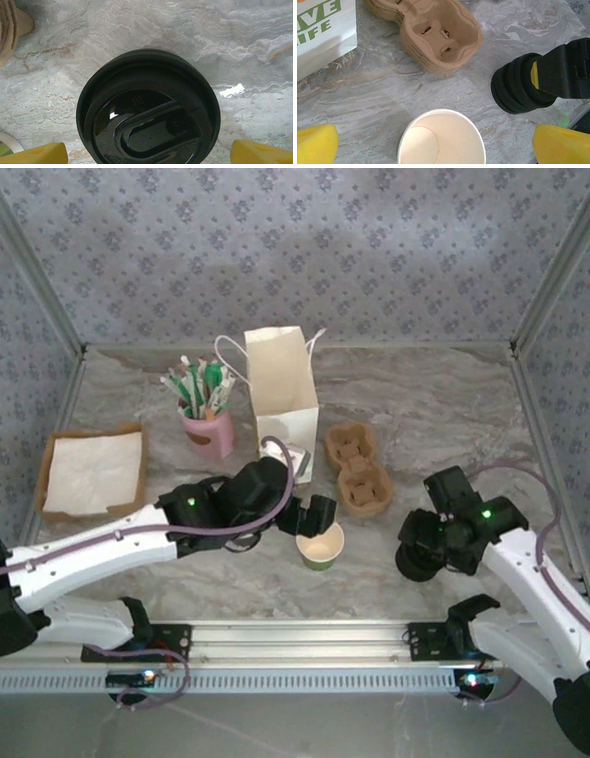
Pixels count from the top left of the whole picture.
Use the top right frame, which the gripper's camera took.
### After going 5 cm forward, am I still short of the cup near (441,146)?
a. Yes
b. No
a

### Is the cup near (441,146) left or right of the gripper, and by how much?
right 0.4 in

